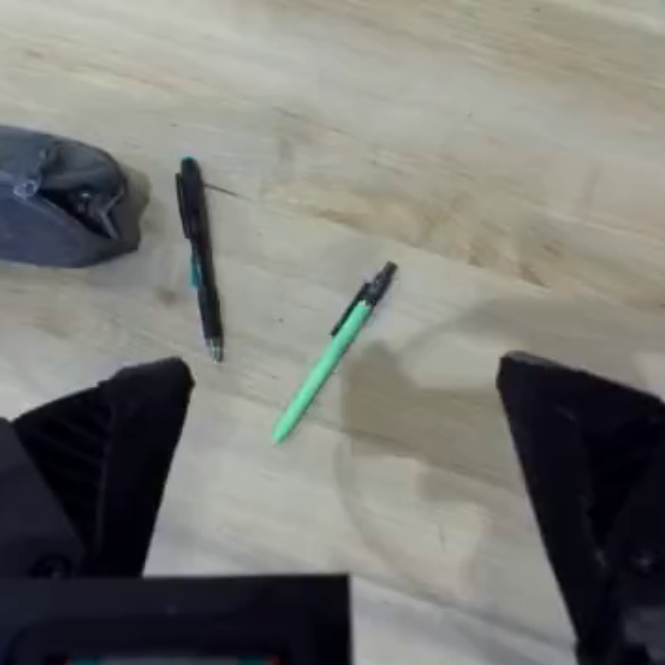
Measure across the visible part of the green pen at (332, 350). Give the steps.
Actual size ≈ 14.6 cm
Opposite edges: (272, 441), (391, 262)
Size in pixels = √((391 − 272)² + (441 − 262)²) = 215 px
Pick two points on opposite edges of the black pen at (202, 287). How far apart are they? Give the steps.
Actual size ≈ 14.0 cm
Opposite edges: (186, 159), (212, 359)
Size in pixels = √((212 − 186)² + (359 − 159)²) = 202 px
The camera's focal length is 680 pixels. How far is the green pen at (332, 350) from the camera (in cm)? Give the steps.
Depth = focal length × actual size ÷ size in pixels = 680 × 14.6 ÷ 215 = 46.2 cm
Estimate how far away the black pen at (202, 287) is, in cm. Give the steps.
Depth = focal length × actual size ÷ size in pixels = 680 × 14.0 ÷ 202 = 47.1 cm
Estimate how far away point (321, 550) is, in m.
0.47
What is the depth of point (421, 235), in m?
0.46
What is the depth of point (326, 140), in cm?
47.2
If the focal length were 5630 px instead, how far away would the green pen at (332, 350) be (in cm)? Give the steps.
Depth = focal length × actual size ÷ size in pixels = 5630 × 14.6 ÷ 215 = 382.3 cm
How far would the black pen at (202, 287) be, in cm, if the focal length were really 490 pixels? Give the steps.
Depth = focal length × actual size ÷ size in pixels = 490 × 14.0 ÷ 202 = 34.0 cm
